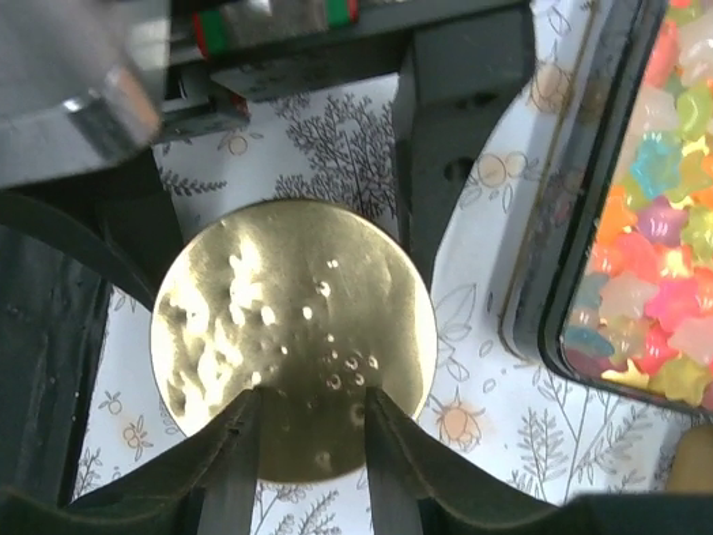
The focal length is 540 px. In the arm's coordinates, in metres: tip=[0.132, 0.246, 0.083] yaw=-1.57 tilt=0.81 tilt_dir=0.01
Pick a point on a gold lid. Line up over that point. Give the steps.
Gold lid: pixel (294, 300)
Spot straight below the gripper: (312, 399)
Error right in the picture ≈ -0.006 m
Error up in the picture ≈ 0.028 m
Picture right, in the arm's axes = (cos(yaw), sin(yaw)) = (cos(-1.57), sin(-1.57)) = (0.001, -1.000)
Picture up, in the arm's axes = (-sin(yaw), cos(yaw)) = (1.000, 0.001)
Move = error right · picture right + error up · picture up = -0.006 · (0.001, -1.000) + 0.028 · (1.000, 0.001) = (0.028, 0.006) m
Target = tip + move = (0.132, 0.246) + (0.028, 0.006) = (0.160, 0.252) m
Length of the move = √(0.028² + 0.006²) = 0.029 m
Lined up before moving (within 0.02 m)? 0.029 ≥ 0.02, so no
